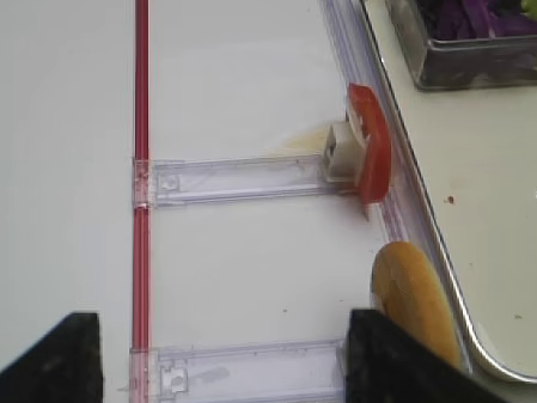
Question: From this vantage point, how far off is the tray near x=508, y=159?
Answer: 41.5 centimetres

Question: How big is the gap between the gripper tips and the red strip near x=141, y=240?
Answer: 26.8 centimetres

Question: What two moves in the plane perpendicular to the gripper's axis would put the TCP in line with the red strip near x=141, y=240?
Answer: 5.1 centimetres to the left, 8.6 centimetres down

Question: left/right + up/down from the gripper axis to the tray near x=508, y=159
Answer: 20.4 centimetres to the right, 4.5 centimetres down

